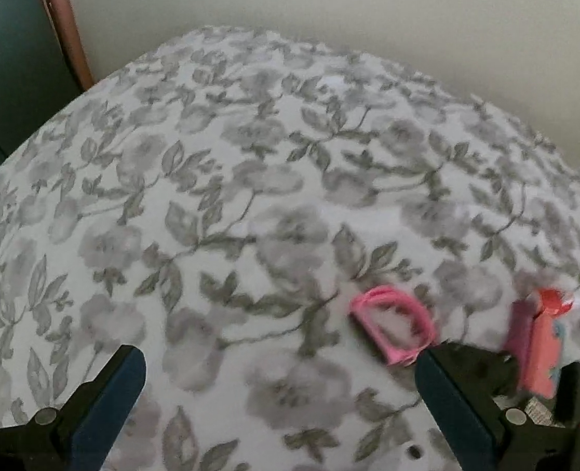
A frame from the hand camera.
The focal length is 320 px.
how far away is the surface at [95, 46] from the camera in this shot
About 36.9in from the camera.
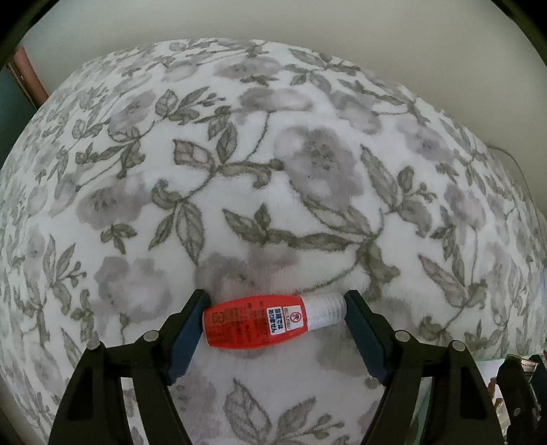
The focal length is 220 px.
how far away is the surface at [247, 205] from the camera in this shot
About 5.4in from the camera.
